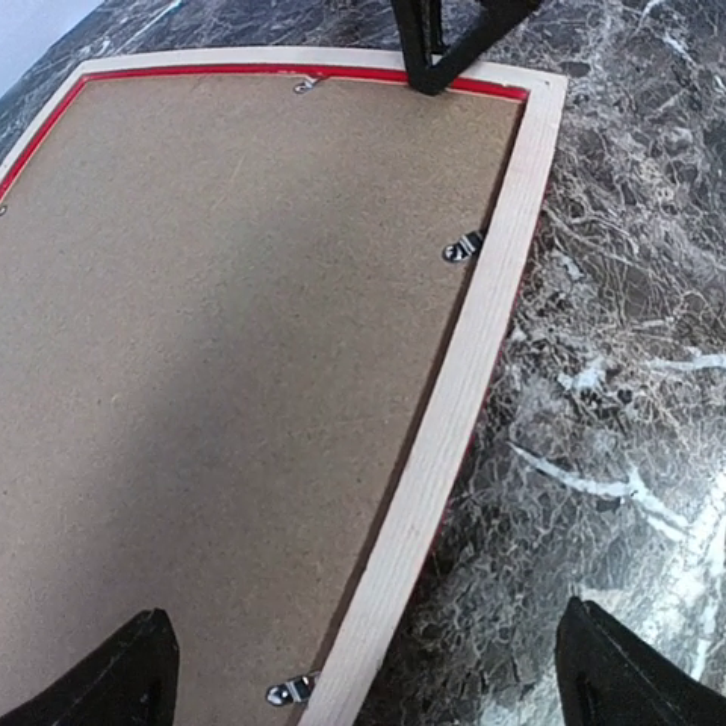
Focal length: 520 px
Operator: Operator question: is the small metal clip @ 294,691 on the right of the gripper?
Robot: no
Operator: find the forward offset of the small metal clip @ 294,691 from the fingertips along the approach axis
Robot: 31 millimetres
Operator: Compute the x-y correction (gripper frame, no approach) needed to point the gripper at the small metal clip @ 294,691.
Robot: left: 24 millimetres; down: 77 millimetres
